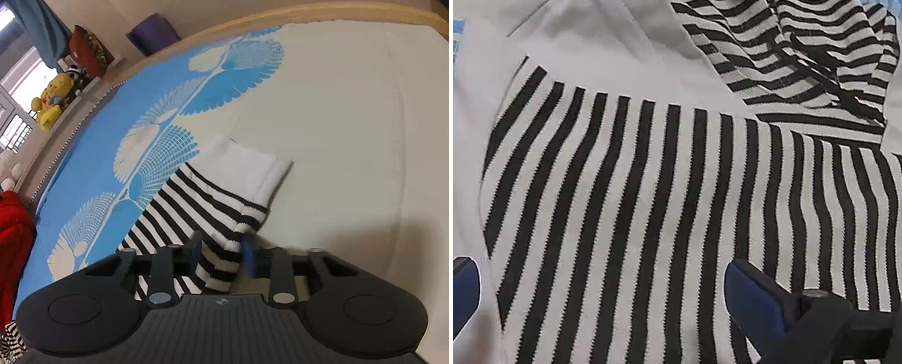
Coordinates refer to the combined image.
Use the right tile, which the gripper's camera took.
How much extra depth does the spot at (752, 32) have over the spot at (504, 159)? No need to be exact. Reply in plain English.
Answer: I'd say 10 cm.
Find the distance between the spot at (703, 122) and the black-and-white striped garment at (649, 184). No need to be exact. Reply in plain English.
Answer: It comes to 6 cm.
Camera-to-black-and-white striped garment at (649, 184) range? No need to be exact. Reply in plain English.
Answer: It's about 26 cm away.
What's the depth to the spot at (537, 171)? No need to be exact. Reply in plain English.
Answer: It's 25 cm away.
